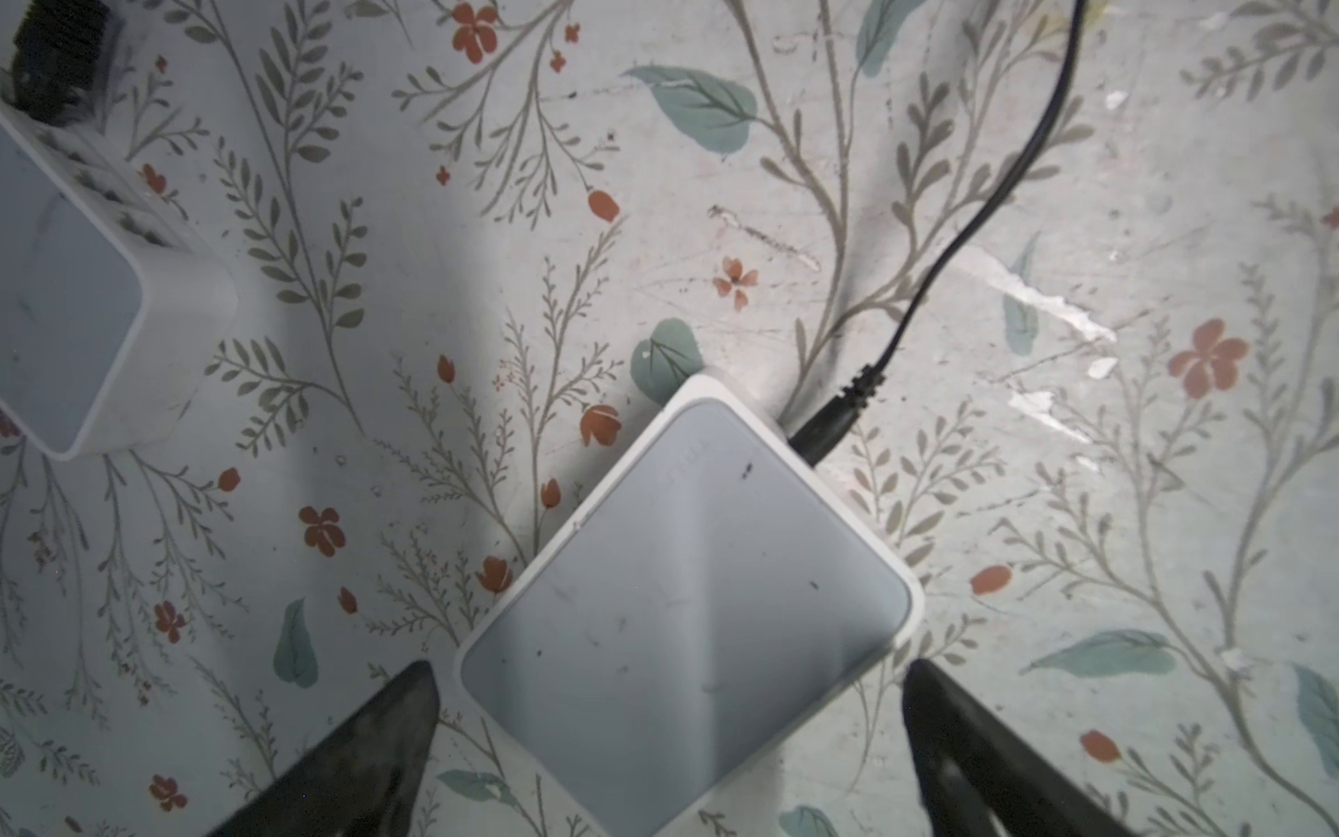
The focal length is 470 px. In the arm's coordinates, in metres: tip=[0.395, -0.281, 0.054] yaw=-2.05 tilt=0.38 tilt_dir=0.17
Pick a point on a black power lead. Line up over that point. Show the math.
Black power lead: pixel (825, 428)
Going straight down, the gripper lands at: (681, 641)
Error right in the image ≈ 0.031 m
Error up in the image ≈ 0.046 m
Image right, in the arm's axes = (cos(yaw), sin(yaw)) = (cos(-2.05), sin(-2.05)) = (-0.461, -0.887)
Image up, in the arm's axes = (-sin(yaw), cos(yaw)) = (0.887, -0.461)
Move = error right × image right + error up × image up = 0.031 × (-0.461, -0.887) + 0.046 × (0.887, -0.461) = (0.027, -0.049) m
Target = tip + move = (0.395, -0.281) + (0.027, -0.049) = (0.422, -0.330) m
Length of the move = √(0.027² + (-0.049)²) = 0.056 m
Lined up before the move (within 0.02 m)? 0.056 ≥ 0.02, so no
